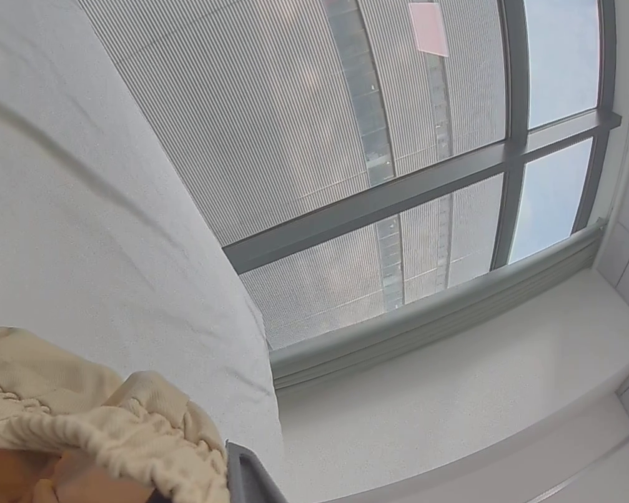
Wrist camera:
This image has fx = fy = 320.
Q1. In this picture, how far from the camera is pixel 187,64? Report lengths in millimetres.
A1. 1018 mm

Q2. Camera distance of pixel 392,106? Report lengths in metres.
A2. 1.397 m

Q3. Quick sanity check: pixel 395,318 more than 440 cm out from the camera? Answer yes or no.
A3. no

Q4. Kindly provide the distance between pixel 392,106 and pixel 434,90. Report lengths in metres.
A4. 0.220 m

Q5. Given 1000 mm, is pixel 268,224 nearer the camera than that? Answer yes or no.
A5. no

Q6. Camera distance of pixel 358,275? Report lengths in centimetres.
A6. 180.2 cm

